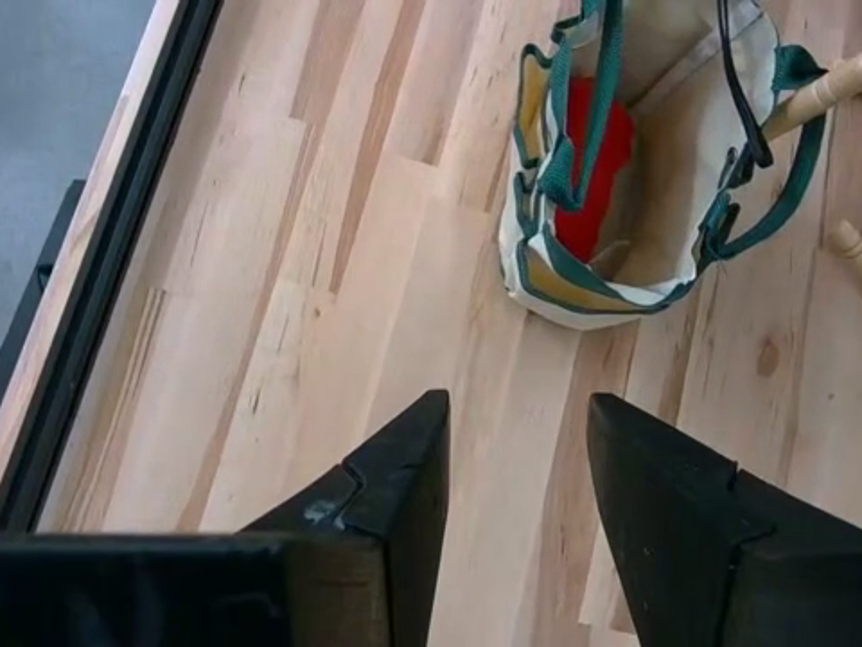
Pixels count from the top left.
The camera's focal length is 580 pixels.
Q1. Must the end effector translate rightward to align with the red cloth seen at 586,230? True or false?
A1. True

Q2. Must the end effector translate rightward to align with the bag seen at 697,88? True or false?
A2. True

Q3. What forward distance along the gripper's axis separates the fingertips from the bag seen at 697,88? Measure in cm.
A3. 31 centimetres

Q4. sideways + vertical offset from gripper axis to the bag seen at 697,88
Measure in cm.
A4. Right by 13 centimetres, up by 7 centimetres

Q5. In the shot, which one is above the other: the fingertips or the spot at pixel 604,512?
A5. The fingertips

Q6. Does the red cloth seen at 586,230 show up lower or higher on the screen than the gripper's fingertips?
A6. Higher

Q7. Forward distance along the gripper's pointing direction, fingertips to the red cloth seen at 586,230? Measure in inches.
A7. 13 inches

